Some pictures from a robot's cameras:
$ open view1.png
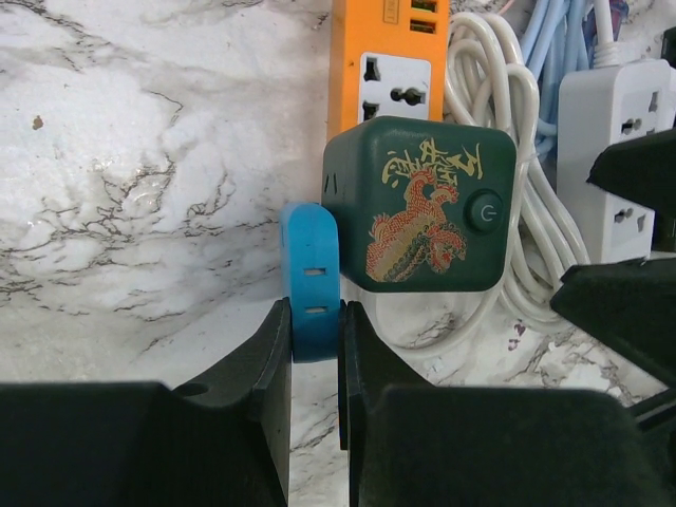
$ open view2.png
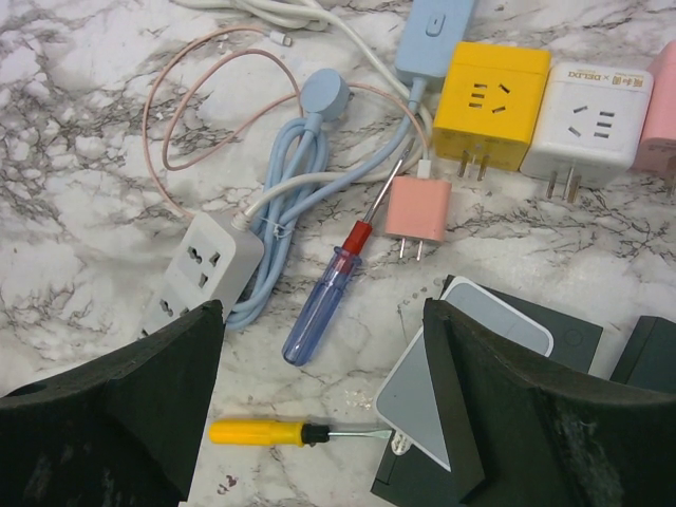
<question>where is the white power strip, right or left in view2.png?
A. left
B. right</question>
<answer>A. left</answer>
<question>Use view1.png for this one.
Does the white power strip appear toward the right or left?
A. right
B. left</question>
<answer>A. right</answer>
